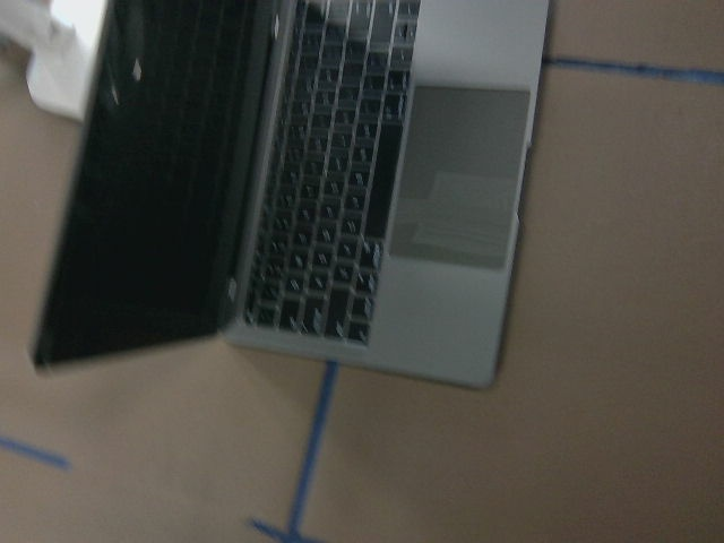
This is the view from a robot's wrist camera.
[INFO] range delta pixel [344, 70] minus pixel [143, 82]: 11.4 centimeters
[INFO] pixel [195, 145] depth: 35.2 centimeters
[INFO] pixel [367, 454] ↔ pixel [195, 145] distance: 25.3 centimeters
[INFO] pixel [369, 234] camera depth: 40.0 centimeters
[INFO] d(pixel [143, 82], pixel [369, 234]): 18.3 centimeters
